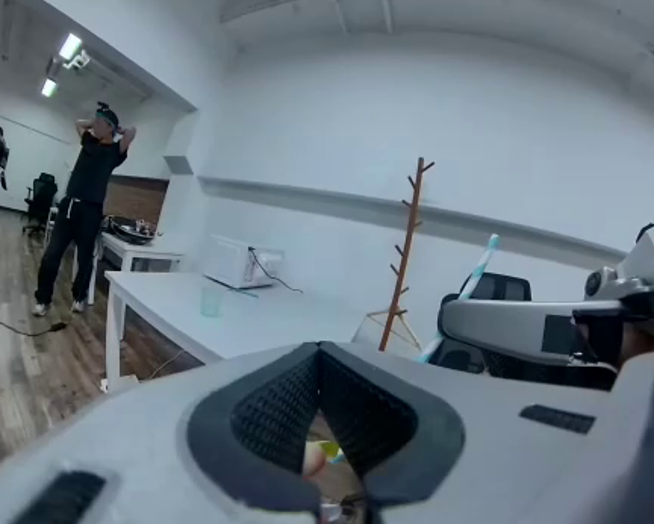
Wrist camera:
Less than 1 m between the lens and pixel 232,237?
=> no
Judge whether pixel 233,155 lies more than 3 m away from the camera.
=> no
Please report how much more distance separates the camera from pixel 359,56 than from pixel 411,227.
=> ~0.26 m
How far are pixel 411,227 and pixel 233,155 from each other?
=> ~1.62 m
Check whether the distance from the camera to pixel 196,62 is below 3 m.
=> yes
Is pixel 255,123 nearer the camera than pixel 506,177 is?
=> no
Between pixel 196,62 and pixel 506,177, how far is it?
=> ~2.78 m
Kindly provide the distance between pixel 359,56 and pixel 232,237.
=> ~1.96 m
